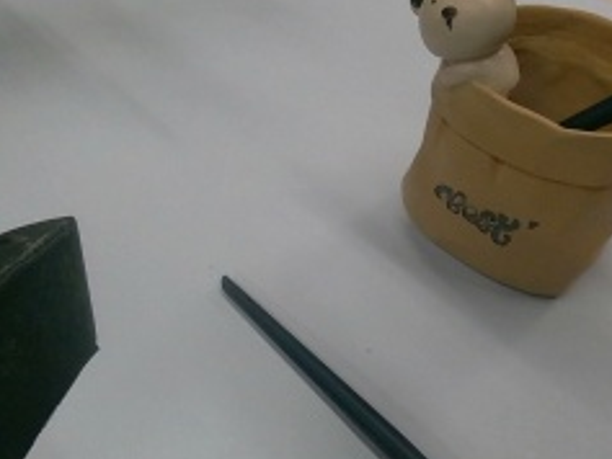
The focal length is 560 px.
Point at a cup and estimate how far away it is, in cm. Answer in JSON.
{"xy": [538, 161], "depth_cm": 16.7}
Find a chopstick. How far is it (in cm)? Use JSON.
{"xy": [360, 419], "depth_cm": 17.8}
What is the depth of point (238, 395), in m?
0.191
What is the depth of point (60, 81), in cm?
32.0
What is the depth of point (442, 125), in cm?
18.8
